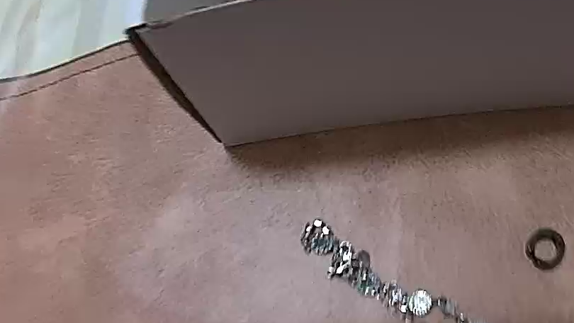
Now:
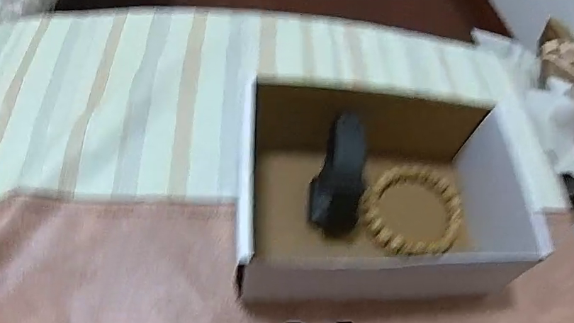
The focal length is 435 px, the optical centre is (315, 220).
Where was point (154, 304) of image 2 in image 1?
[105, 177]
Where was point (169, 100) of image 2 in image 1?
out of view
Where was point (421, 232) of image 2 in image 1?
hidden
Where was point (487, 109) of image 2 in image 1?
out of view
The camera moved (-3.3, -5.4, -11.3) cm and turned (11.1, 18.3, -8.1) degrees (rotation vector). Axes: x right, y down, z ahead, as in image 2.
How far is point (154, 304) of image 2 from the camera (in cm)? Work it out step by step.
In image 1: (105, 177)
Lens distortion: too large to triangulate
Depth ~ 23.9 cm
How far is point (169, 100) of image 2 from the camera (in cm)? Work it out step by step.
In image 1: out of view, so can't triangulate
Depth ~ 30.6 cm
